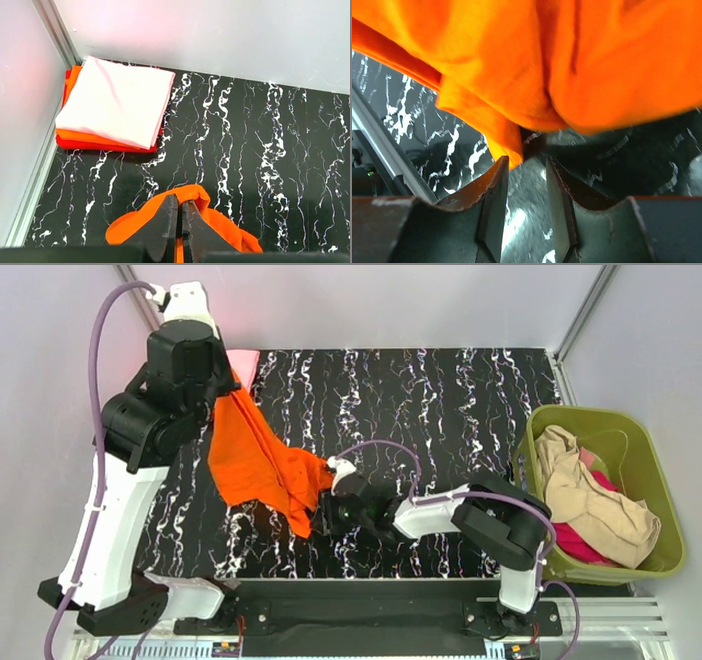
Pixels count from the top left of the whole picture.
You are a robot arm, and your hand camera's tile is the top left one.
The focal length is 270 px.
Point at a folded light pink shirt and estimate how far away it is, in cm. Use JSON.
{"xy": [118, 96], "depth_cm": 61.1}
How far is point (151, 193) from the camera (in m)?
0.595
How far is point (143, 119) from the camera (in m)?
0.593
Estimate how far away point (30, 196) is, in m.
0.580
